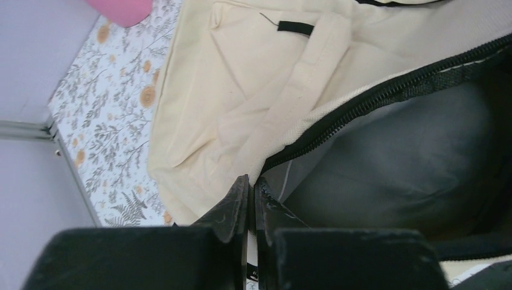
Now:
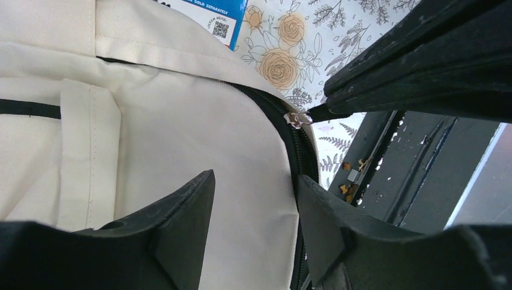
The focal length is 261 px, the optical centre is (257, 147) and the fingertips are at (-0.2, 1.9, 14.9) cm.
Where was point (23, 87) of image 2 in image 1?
[299, 16]
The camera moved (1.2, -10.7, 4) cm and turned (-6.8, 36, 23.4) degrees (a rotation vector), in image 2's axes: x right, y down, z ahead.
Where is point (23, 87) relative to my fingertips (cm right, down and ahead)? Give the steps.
Match in image 1: (299, 16)
Lens distortion: small
Corrected for the turn = (299, 16) rotated by (6.8, -36, -23.4) degrees = (41, -24)
Disparity in y = -24 - 87 = -111 px
Pixels from centre = -24 - 147 = -171 px
Depth = (focal length × move down - pixels from centre × move ahead) / disparity = (261 × (-10.7) - (-171) × 4) / (-111) = (-2792.7 - (-684)) / (-111) = -2108.7 / (-111) = 19.0 cm
Right of the camera ≈ -17.3 cm
Down from the camera ≈ -4.5 cm
Offset = (right, down, depth) - fingertips = (-17.3, -4.5, 19.0) - (-0.2, 1.9, 14.9) = (-17.1, -6.4, 4.1) cm
Between the fingers? no
